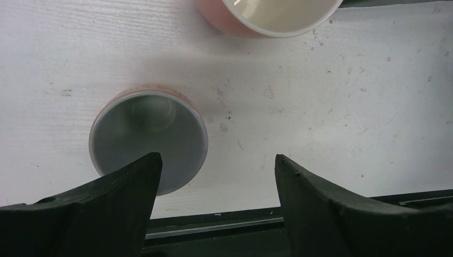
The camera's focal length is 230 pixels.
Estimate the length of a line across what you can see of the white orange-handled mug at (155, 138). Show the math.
Actual size: about 6.7 cm
Edge pixels: (95, 118), (205, 156)
Apparent size = sqrt((205 - 95)^2 + (156 - 118)^2) = 116 px
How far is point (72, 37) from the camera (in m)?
0.18
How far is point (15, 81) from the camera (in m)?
0.18
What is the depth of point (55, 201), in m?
0.07
